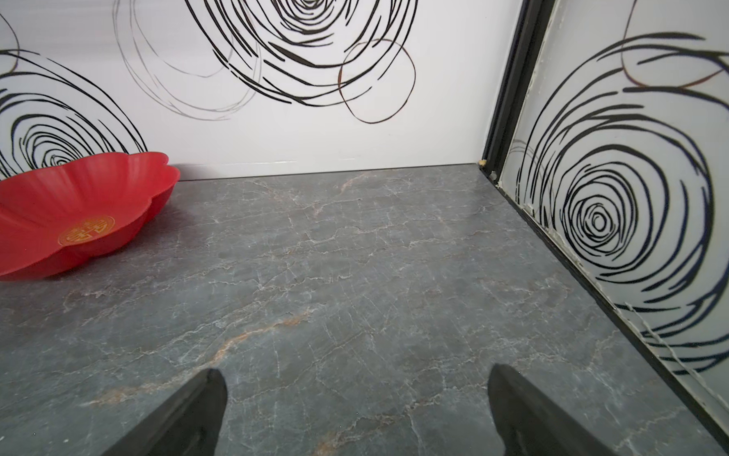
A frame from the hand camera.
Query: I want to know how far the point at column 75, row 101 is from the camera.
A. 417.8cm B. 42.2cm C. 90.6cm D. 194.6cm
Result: B
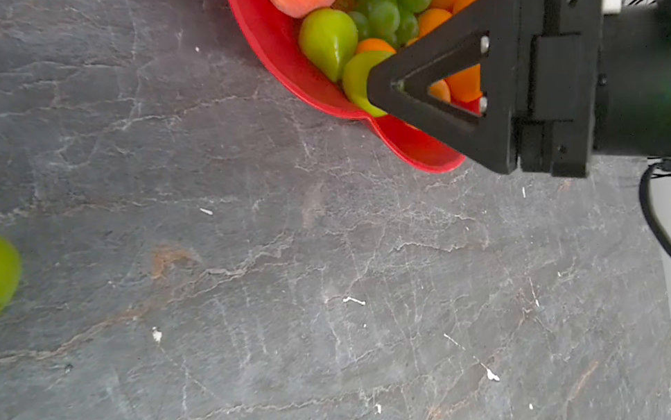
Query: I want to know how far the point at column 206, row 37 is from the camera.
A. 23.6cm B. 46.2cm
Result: A
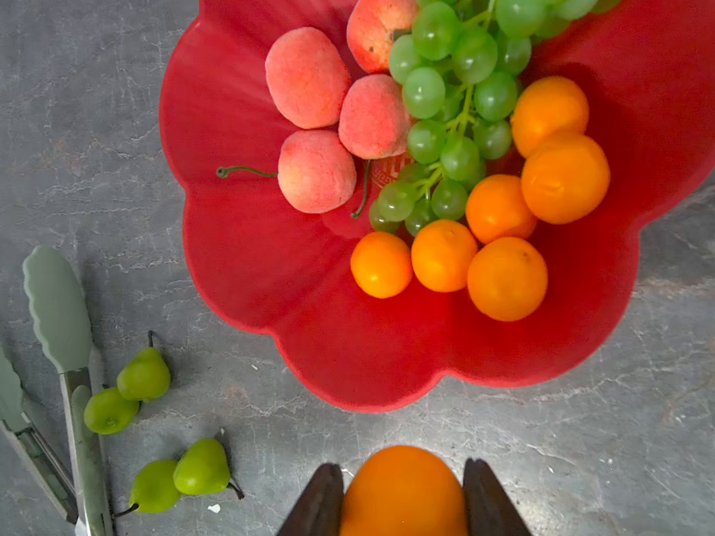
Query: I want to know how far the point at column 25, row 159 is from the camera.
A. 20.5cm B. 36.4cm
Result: B
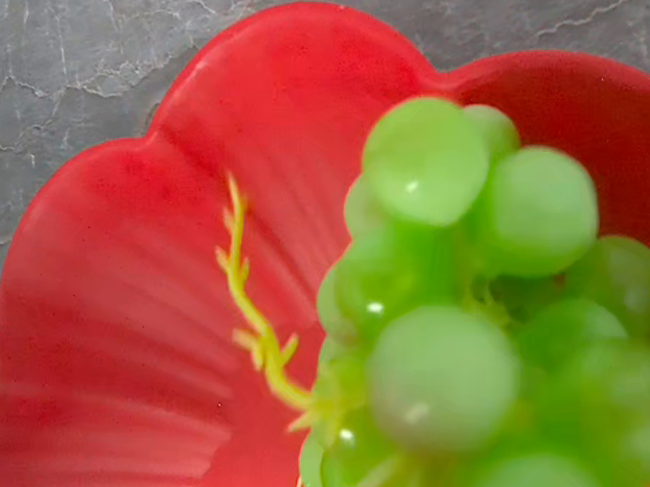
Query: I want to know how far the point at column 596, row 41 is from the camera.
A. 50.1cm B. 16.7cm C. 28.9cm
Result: B
